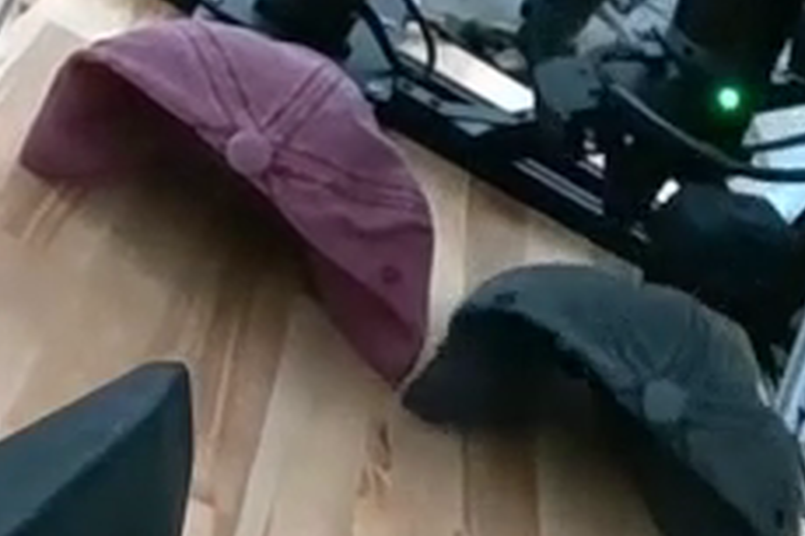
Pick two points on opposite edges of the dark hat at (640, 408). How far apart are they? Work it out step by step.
True span: about 17.5 cm
Edges: (463, 301), (796, 502)
Span in pixels = sqrt((796 - 463)^2 + (502 - 301)^2) = 389 px
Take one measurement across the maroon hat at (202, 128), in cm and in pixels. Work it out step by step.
True span: about 16.5 cm
Edges: (73, 53), (427, 260)
Span in pixels = sqrt((427 - 73)^2 + (260 - 53)^2) = 410 px
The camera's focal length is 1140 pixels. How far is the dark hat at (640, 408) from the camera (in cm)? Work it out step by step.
Distance from the camera = focal length * true span / span in pixels = 1140 * 17.5 / 389 = 51.3 cm
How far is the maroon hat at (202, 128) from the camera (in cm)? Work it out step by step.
Distance from the camera = focal length * true span / span in pixels = 1140 * 16.5 / 410 = 45.9 cm
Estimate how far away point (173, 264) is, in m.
0.499
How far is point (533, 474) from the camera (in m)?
0.529
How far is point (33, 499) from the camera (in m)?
0.076
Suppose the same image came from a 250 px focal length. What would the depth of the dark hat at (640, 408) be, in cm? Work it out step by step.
Distance from the camera = focal length * true span / span in pixels = 250 * 17.5 / 389 = 11.2 cm
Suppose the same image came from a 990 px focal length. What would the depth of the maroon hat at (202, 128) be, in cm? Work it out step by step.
Distance from the camera = focal length * true span / span in pixels = 990 * 16.5 / 410 = 39.8 cm
